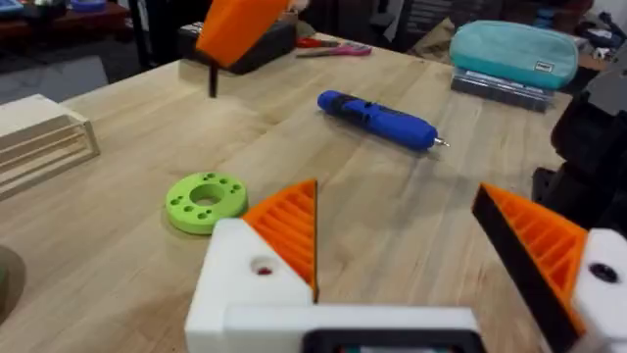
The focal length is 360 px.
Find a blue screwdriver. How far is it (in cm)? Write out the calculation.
Pixel: (377, 116)
Opposite edges: (317, 96), (445, 145)
Span in the image = sqrt((445 - 317)^2 + (145 - 96)^2) = 137 px
True span ≈ 22.3 cm
Depth = focal length * true span / span in the image = 360 * 22.3 / 137 = 58.6 cm
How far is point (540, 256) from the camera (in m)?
0.13
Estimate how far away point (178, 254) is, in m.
0.35
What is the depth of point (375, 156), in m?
0.53
